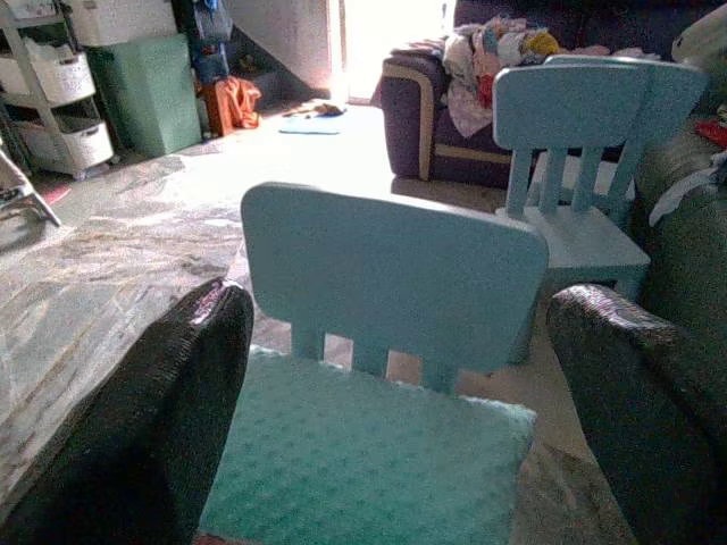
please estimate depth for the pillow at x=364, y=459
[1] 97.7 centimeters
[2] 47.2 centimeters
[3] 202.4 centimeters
[2] 47.2 centimeters
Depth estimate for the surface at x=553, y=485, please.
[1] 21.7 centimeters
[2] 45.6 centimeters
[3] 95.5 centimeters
[3] 95.5 centimeters
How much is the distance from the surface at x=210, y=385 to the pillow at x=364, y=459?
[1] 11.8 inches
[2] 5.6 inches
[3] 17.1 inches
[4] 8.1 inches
[3] 17.1 inches
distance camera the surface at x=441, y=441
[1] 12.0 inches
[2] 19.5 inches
[2] 19.5 inches
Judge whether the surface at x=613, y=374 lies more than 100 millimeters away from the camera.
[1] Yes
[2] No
[2] No
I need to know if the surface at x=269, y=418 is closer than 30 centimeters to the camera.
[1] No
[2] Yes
[1] No
